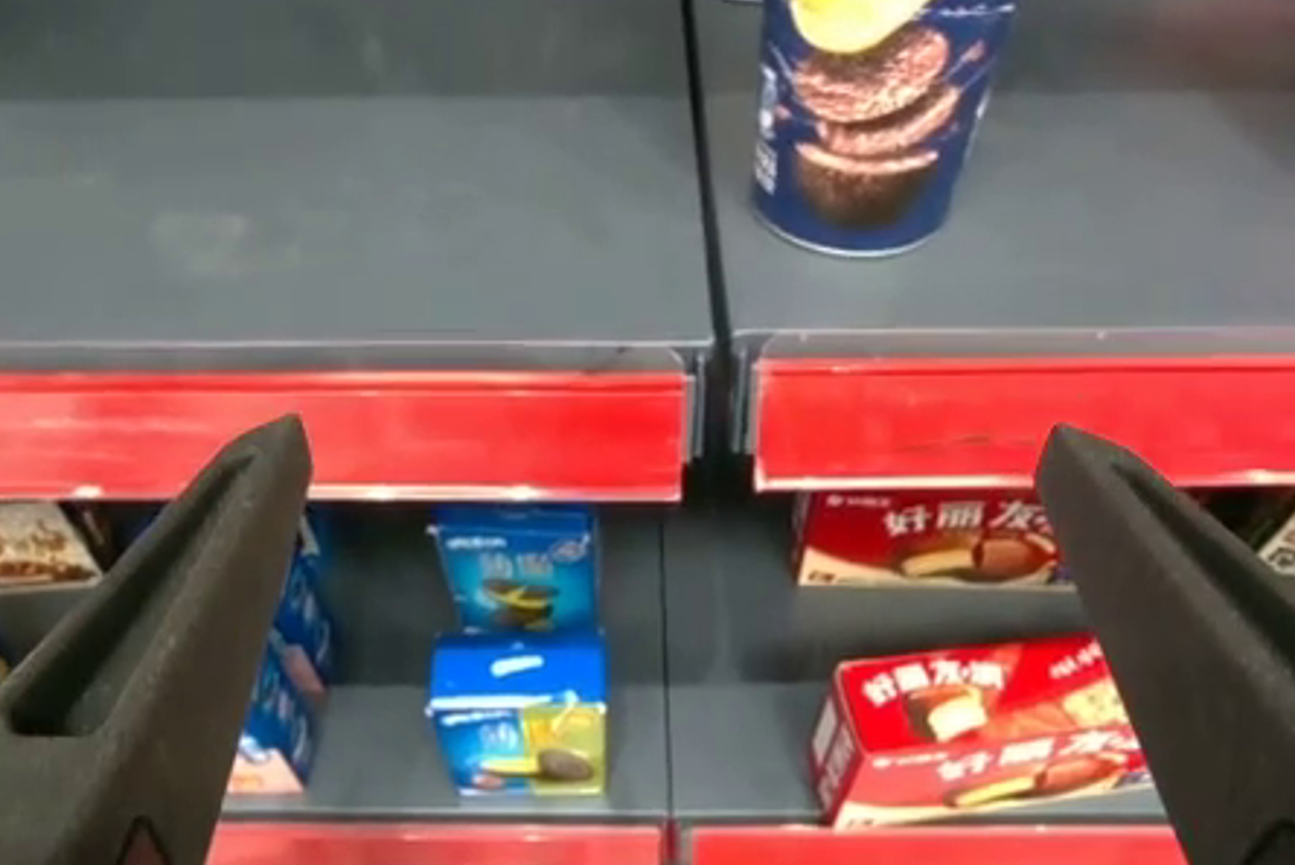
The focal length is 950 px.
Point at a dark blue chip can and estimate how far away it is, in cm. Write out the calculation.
Location: (868, 103)
Edge pixels: (762, 98), (986, 108)
Apparent size = sqrt((986 - 762)^2 + (108 - 98)^2) = 224 px
Real size: about 6.3 cm
Distance from the camera = focal length * real size / apparent size = 950 * 6.3 / 224 = 26.7 cm
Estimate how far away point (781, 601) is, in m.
0.711
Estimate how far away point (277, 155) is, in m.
0.346
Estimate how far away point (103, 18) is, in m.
0.417
